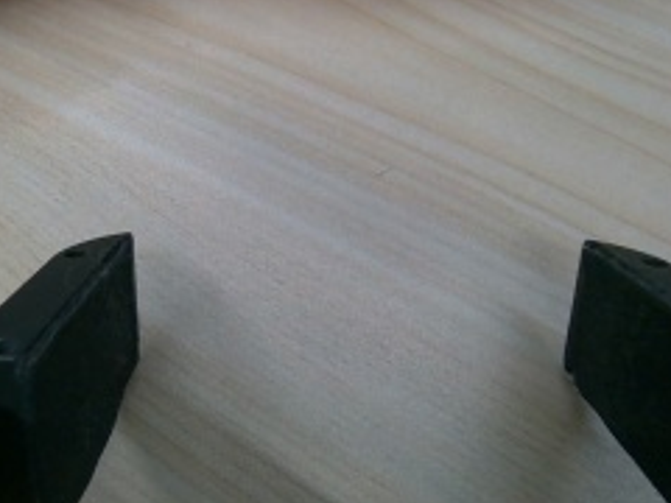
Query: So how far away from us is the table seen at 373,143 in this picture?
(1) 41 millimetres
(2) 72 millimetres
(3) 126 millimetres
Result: (3)
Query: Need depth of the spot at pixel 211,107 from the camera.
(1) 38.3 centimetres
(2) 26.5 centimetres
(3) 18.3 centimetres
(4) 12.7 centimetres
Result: (4)
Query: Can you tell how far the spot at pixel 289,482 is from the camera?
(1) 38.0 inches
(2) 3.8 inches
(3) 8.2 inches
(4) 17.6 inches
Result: (2)
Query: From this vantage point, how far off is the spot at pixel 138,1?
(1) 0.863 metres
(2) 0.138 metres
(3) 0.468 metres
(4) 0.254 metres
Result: (2)
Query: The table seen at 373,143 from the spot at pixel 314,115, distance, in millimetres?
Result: 14 millimetres
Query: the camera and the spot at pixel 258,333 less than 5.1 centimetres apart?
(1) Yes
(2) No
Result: (2)
